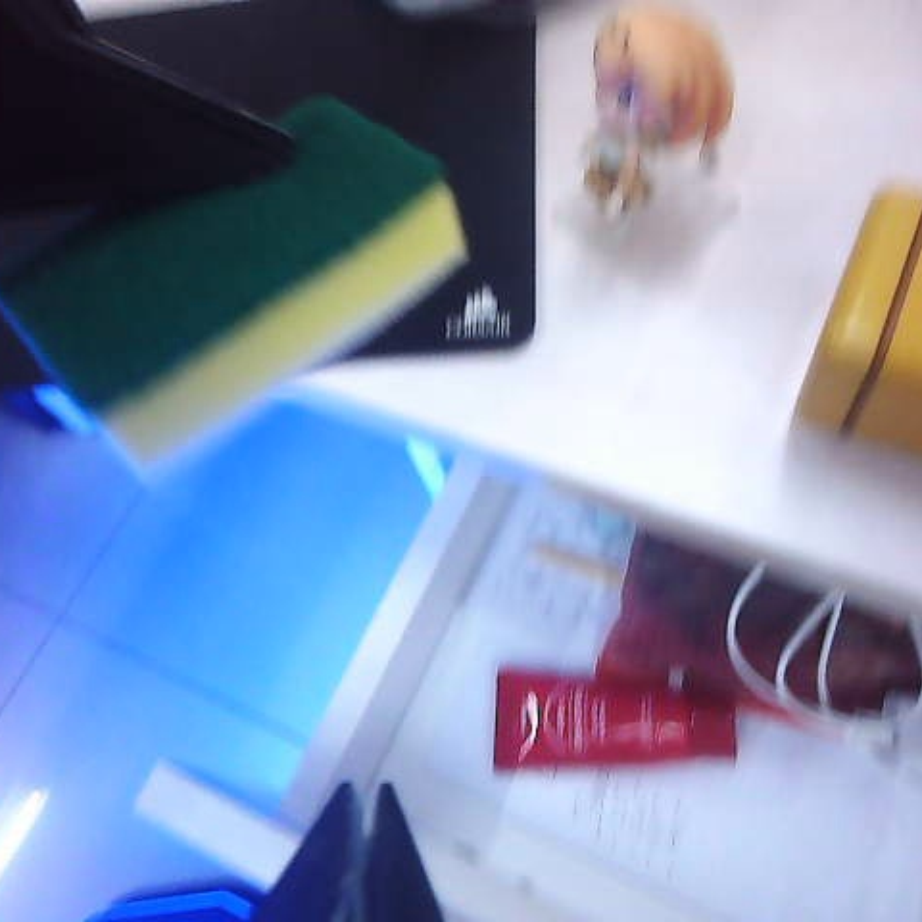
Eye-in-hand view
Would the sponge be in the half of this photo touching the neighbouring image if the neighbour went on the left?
yes
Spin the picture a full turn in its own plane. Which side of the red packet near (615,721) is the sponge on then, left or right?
left
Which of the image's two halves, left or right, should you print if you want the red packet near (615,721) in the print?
right
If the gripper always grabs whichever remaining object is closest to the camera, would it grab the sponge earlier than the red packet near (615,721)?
yes
